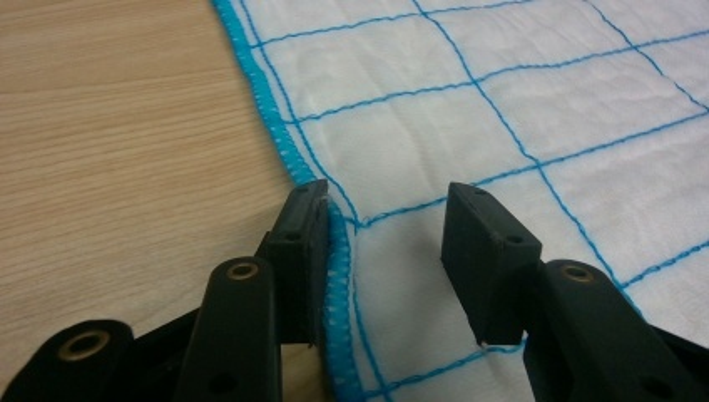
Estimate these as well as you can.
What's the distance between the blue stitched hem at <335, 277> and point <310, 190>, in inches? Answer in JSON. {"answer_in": 1.1}
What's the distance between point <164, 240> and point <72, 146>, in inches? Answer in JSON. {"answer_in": 2.0}
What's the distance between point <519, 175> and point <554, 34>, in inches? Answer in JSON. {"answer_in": 3.7}
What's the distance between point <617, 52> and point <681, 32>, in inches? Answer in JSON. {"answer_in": 1.9}
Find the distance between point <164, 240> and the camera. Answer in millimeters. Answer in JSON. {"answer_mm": 107}
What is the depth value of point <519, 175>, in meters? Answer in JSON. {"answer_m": 0.131}
